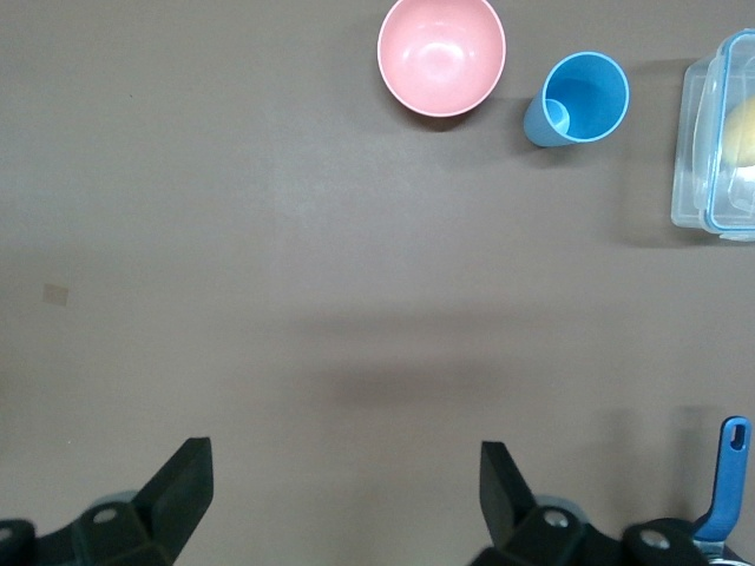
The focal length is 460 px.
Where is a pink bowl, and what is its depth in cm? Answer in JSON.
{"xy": [441, 47], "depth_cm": 51.3}
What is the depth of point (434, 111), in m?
0.505
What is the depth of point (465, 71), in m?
0.513
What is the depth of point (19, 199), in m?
0.549
